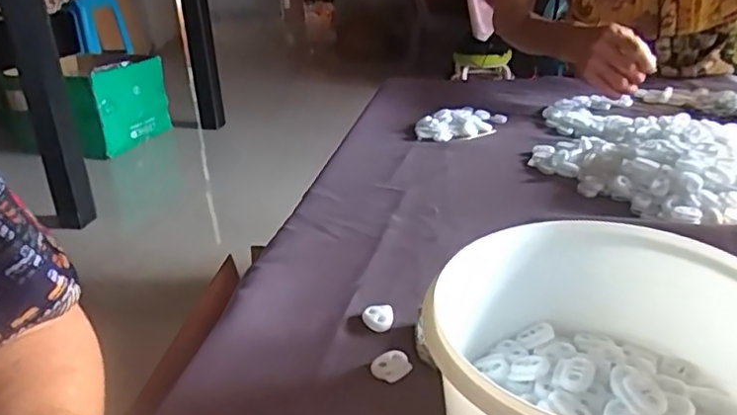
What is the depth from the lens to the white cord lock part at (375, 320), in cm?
38.8
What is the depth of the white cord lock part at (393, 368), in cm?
34.8
